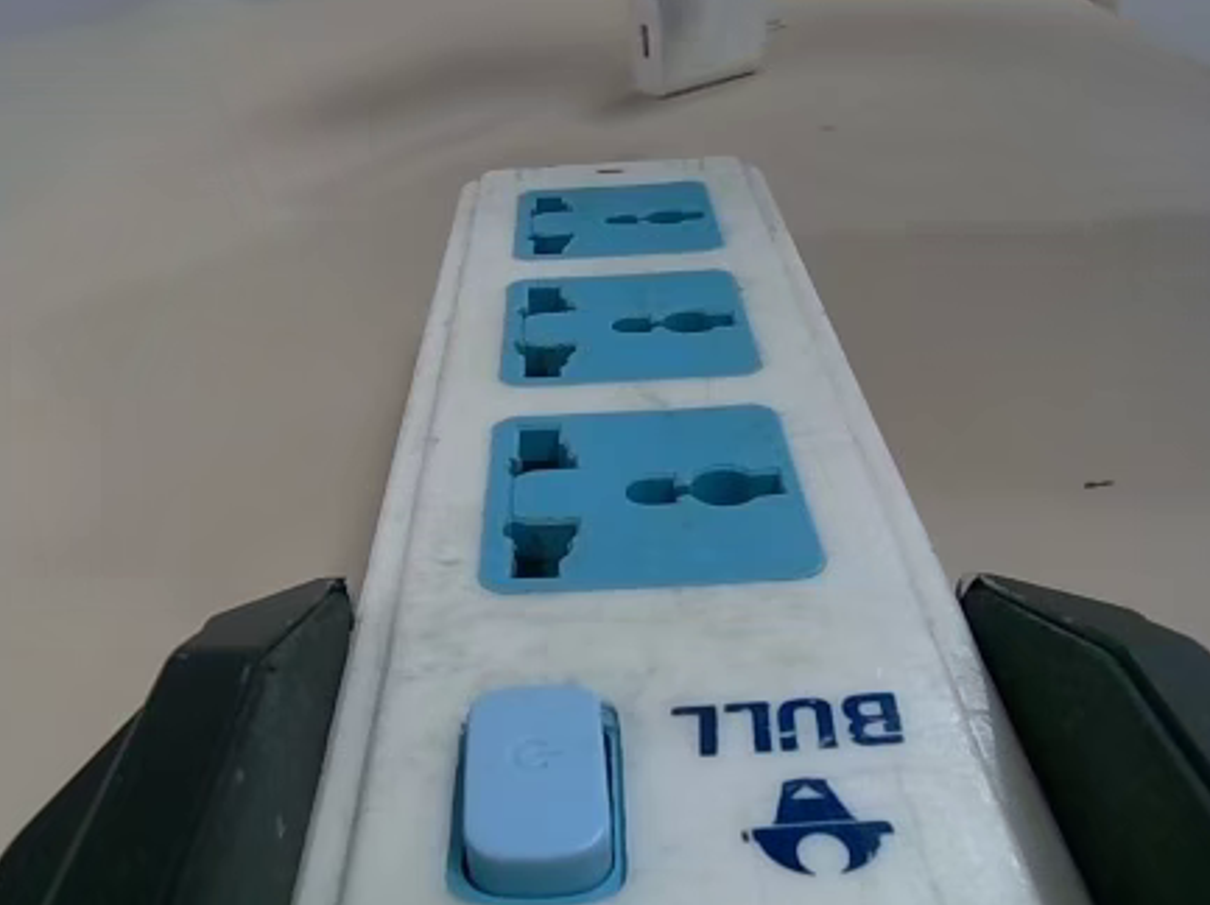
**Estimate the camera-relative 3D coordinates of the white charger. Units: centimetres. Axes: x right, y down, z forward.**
(4.9, -16.4, 36.0)

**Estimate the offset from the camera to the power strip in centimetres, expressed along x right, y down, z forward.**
(1.0, 2.4, 7.6)

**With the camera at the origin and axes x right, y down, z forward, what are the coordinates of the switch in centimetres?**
(-0.1, 2.0, 7.6)

